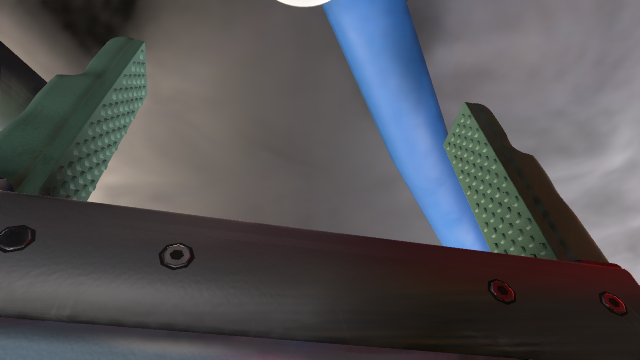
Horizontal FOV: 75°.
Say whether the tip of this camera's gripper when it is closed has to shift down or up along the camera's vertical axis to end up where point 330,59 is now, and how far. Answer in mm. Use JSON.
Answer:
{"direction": "up", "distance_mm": 20}

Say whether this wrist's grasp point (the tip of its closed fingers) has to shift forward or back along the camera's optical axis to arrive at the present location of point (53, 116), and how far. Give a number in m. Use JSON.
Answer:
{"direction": "back", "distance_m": 0.055}

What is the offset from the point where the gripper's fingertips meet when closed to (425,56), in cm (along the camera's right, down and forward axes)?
(4.6, -2.1, 2.0)

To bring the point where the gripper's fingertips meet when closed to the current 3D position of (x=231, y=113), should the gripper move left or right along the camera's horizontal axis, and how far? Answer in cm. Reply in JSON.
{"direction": "left", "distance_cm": 3.6}

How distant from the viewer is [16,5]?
0.15 meters

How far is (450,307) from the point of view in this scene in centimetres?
6.3

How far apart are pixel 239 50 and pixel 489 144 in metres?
0.10

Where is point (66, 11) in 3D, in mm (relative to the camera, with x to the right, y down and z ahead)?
(-93, -62, 155)

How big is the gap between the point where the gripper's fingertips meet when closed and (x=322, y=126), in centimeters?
4.8

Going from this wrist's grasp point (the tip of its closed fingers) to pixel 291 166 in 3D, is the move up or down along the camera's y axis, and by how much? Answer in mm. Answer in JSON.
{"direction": "down", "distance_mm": 22}

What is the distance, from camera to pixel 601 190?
233mm

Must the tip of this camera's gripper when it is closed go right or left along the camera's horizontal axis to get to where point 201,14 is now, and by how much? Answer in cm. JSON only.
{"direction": "left", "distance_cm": 4.0}

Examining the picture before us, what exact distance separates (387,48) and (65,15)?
120 mm

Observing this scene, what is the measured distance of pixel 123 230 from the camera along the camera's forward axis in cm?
6.0

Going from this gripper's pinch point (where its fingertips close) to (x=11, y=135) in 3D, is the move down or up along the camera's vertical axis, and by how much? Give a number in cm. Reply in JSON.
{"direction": "down", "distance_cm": 2.0}

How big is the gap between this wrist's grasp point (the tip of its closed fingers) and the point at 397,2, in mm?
45

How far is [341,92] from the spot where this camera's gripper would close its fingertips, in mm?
37

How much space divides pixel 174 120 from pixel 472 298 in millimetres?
164

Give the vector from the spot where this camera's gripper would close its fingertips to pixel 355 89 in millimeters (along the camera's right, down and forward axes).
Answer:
(19, -10, 32)

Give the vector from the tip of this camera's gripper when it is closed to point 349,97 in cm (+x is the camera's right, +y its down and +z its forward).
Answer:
(1.7, -0.7, 3.5)
